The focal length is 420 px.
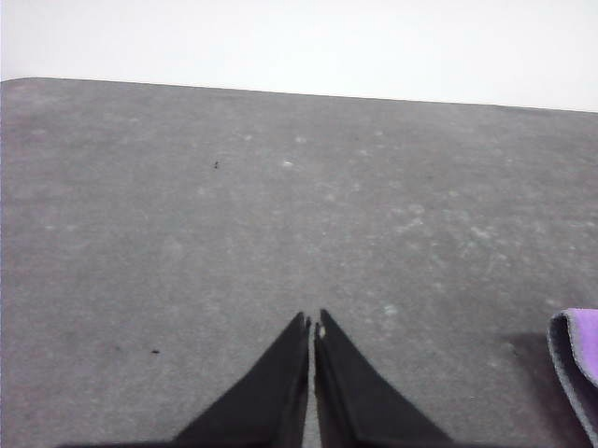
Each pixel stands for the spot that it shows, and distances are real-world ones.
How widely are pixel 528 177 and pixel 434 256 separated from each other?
224 millimetres

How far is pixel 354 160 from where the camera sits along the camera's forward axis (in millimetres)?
506

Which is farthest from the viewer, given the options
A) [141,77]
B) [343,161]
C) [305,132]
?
[141,77]

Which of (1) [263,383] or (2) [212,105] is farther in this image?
(2) [212,105]

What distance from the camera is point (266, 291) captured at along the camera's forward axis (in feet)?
0.986

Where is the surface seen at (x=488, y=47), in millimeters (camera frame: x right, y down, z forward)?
(283, -282, 682)

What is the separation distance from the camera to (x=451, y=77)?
0.706 meters

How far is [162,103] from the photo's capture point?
2.028ft

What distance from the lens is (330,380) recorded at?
0.089 meters

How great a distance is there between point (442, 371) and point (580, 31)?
2.215 feet

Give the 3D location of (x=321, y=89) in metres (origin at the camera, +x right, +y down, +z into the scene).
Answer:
(0.018, -0.222, 0.703)

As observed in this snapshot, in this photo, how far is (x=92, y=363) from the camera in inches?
9.47

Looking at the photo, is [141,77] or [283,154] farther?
[141,77]

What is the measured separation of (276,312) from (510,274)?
0.192 m

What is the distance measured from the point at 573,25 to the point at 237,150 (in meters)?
0.575

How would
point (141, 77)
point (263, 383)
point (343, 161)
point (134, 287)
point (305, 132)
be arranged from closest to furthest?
point (263, 383), point (134, 287), point (343, 161), point (305, 132), point (141, 77)

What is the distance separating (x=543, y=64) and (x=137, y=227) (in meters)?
0.685

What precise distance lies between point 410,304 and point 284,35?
1.663ft

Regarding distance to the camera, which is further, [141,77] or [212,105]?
[141,77]

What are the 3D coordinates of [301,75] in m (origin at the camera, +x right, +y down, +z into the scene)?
(-0.016, -0.241, 0.689)

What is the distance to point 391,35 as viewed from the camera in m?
0.664

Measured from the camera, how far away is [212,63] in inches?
26.37

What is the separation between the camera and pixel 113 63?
660 mm
